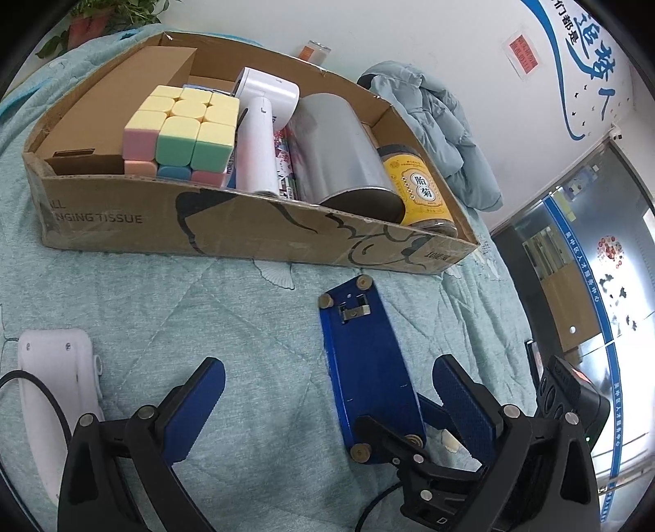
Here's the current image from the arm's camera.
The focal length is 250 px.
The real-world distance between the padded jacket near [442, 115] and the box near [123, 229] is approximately 658 millimeters.
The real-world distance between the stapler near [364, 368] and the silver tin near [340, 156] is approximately 161 millimeters.
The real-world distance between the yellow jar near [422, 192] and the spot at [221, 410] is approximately 241 millimeters.
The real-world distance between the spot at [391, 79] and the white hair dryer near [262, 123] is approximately 489 millimeters.
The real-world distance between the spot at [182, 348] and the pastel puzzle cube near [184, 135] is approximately 119 millimeters.
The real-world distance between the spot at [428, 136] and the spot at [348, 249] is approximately 456 millimeters.
